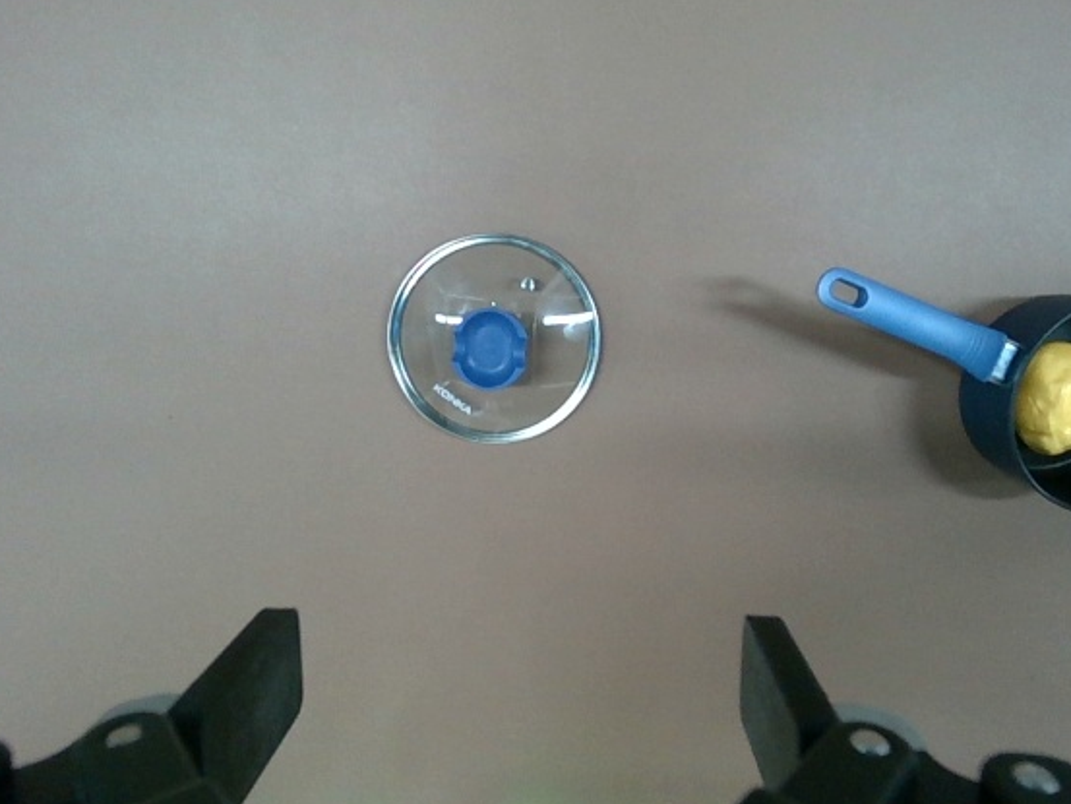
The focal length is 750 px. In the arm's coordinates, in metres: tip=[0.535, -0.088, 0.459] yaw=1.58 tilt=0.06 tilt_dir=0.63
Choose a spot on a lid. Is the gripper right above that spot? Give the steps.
Lid: at (496, 340)
Where the gripper would land: (539, 376)
Error right in the image ≈ -0.031 m
Error up in the image ≈ 0.034 m
Image right, in the arm's axes = (cos(yaw), sin(yaw)) = (cos(1.58), sin(1.58)) = (-0.009, 1.000)
Image up, in the arm's axes = (-sin(yaw), cos(yaw)) = (-1.000, -0.009)
Move = error right · image right + error up · image up = -0.031 · (-0.009, 1.000) + 0.034 · (-1.000, -0.009) = (-0.034, -0.031) m
New position = tip + move = (0.535, -0.088) + (-0.034, -0.031) = (0.501, -0.119) m
Distance to move = √((-0.034)² + (-0.031)²) = 0.046 m
Lined up (within 0.02 m)? 0.046 ≥ 0.02, so no
